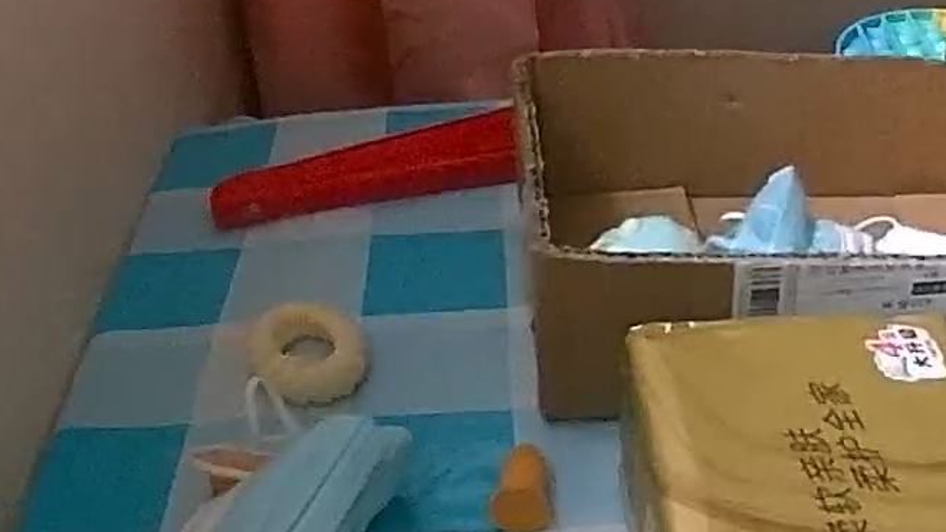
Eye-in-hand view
Operator: If I tell you to grab whichever is farther left in the image, which do you take, the cream scrunchie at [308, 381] or the gold tissue pack?
Robot: the cream scrunchie
Operator: If I want to set a napkin beside the cream scrunchie on the side away from the gold tissue pack, which side of the cream scrunchie is that in the image, left or right?
Robot: left
Operator: Suppose the cream scrunchie and the gold tissue pack were aligned directly in front of the lens, one behind the other. Which would be hidden, the gold tissue pack or the cream scrunchie?
Robot: the cream scrunchie
Operator: Viewed upside down, would the cream scrunchie look lower in the photo than the gold tissue pack?
Robot: yes
Operator: If a horizontal line swept down the image from its top edge, which would it touch first, the cream scrunchie or the gold tissue pack?
Robot: the cream scrunchie
